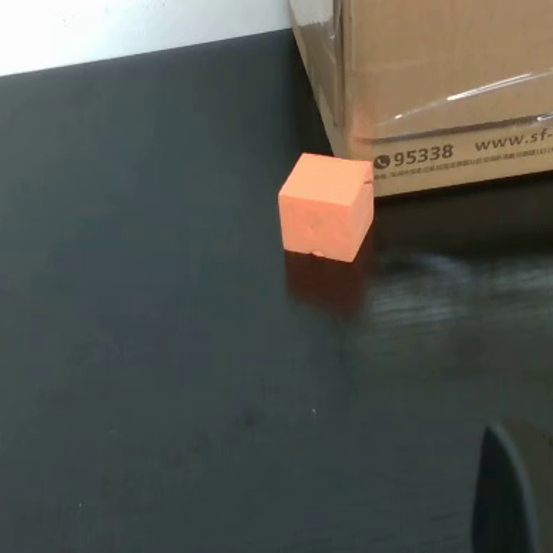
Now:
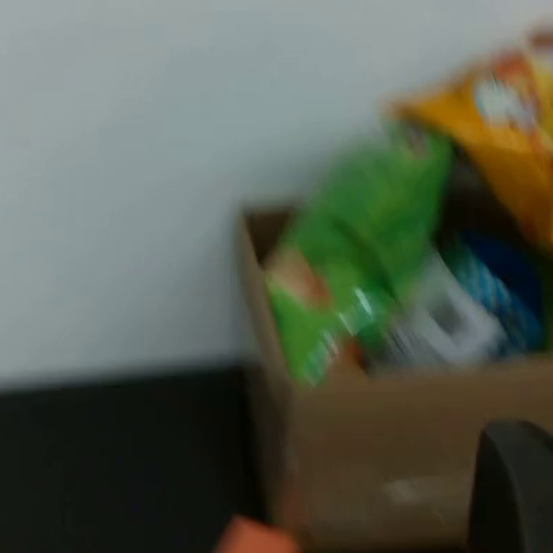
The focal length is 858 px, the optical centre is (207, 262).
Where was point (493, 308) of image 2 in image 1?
out of view
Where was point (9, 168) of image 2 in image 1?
out of view
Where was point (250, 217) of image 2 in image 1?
out of view
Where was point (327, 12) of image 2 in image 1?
out of view
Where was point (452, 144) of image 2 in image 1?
out of view
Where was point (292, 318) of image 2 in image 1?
out of view
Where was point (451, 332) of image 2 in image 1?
out of view
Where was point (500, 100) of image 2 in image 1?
out of view
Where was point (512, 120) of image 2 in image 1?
out of view
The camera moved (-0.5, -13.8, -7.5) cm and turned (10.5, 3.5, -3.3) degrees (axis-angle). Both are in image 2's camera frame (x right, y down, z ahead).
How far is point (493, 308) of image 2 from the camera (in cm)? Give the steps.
Match in image 1: out of view, so can't triangulate
Estimated depth ≈ 48.8 cm
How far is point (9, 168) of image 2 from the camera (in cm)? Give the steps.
Match in image 1: out of view, so can't triangulate
Estimated depth ≈ 57.9 cm
